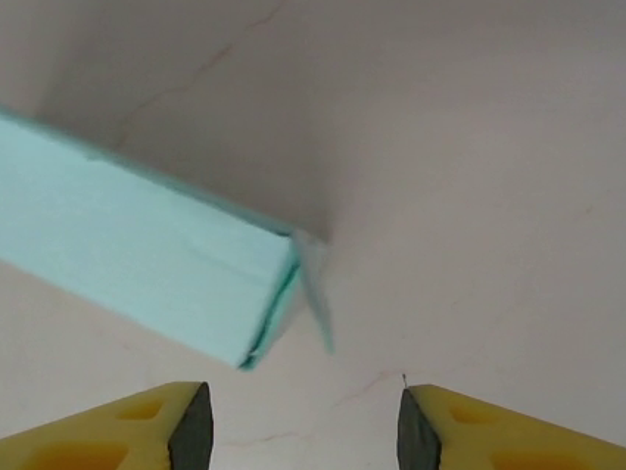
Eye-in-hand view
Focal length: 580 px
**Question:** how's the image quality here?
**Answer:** soft and a bit blurry

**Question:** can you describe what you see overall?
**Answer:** a light teal, box-like object with an open flap at one end comes in from the left side of the view. it's on a pale surface with faint vein-like lines, and two yellow and black gripper fingers show at the bottom.

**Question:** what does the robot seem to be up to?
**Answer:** maybe approaching an object, but it's unclear

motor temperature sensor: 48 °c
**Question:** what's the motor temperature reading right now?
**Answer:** the motor temperature is reading 48 °c.

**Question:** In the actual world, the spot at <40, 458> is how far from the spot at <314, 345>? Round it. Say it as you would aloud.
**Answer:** Twenty centimetres.

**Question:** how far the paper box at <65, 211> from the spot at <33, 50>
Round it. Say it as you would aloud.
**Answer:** Fifteen centimetres.

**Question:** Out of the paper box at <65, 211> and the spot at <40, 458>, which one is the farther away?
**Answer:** The paper box at <65, 211>.

